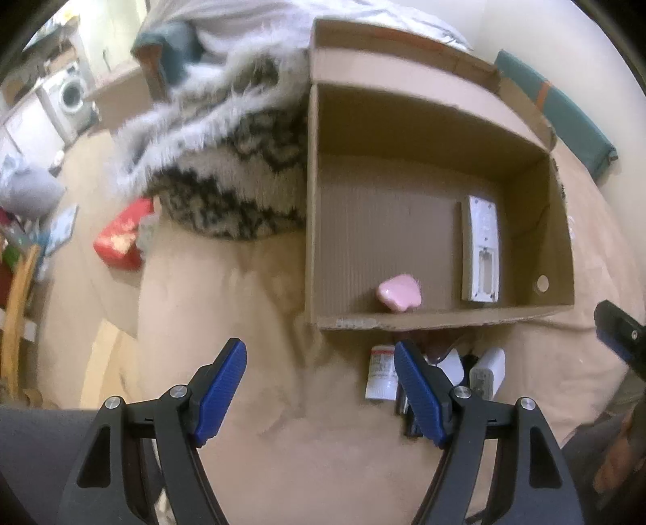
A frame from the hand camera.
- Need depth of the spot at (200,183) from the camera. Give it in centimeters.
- 21.2 centimeters
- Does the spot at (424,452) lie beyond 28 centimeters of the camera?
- no
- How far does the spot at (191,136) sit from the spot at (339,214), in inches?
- 7.0 inches
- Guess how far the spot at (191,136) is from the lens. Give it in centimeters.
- 20.1 centimeters
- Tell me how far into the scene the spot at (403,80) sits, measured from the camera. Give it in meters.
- 0.174 meters
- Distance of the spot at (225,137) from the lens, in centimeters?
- 20.5 centimeters
